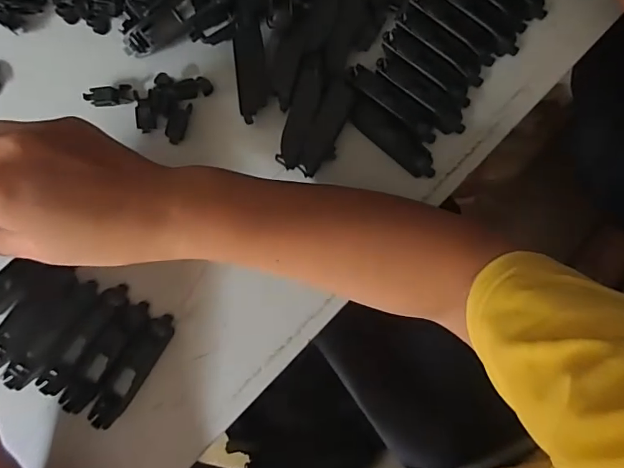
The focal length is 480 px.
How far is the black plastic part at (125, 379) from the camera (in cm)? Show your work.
Opposite edges: (167, 314), (91, 425)
Actual size ~ 8.7 cm
Size in pixels = sqrt((167 - 91)**2 + (425 - 314)**2) = 135 px
Distance from the camera = focal length * actual size / size in pixels = 480 * 8.7 / 135 = 30.9 cm
